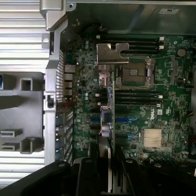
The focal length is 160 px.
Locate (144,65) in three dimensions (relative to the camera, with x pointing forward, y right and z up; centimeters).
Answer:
(38.7, 11.1, 7.8)

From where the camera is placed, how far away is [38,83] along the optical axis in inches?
15.99

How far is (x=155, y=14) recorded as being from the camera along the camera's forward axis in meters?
0.292

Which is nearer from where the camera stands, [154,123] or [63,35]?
[63,35]

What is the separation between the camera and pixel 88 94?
1.285 ft

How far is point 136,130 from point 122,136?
37mm

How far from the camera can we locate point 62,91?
353mm

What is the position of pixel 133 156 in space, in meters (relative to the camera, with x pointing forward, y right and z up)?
(0.394, 0.086, -0.143)

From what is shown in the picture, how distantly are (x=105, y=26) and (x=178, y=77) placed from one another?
210mm

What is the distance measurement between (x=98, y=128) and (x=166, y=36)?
0.276 m

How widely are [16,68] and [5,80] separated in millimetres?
48

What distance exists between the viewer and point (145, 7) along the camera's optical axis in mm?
272

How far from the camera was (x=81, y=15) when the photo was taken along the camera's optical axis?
0.964ft

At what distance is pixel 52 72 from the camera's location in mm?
241

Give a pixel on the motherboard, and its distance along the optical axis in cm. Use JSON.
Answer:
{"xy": [167, 112], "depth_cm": 39.2}

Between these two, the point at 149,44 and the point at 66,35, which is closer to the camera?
the point at 66,35

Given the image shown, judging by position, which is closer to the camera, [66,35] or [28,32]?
[66,35]

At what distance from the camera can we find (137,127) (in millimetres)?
394
